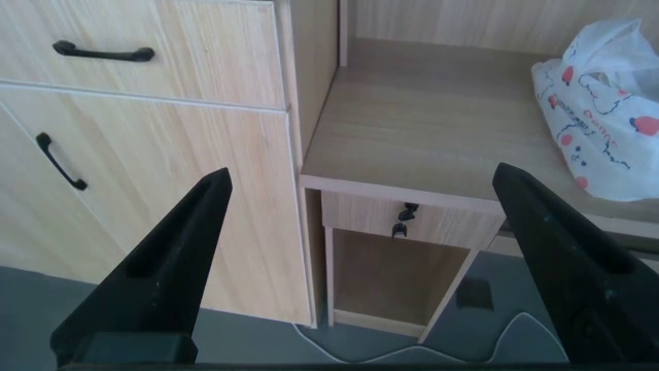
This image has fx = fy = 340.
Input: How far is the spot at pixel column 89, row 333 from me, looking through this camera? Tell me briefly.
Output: Estimated at 0.069 m.
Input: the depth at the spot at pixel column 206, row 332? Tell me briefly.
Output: Roughly 0.959 m.
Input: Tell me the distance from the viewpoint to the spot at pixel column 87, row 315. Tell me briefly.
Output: About 0.072 m.
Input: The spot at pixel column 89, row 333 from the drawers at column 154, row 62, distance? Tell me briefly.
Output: Just about 0.385 m.
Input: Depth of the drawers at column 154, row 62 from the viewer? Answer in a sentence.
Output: I'd say 0.374 m.
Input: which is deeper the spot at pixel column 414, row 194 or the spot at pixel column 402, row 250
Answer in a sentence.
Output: I think the spot at pixel column 402, row 250.
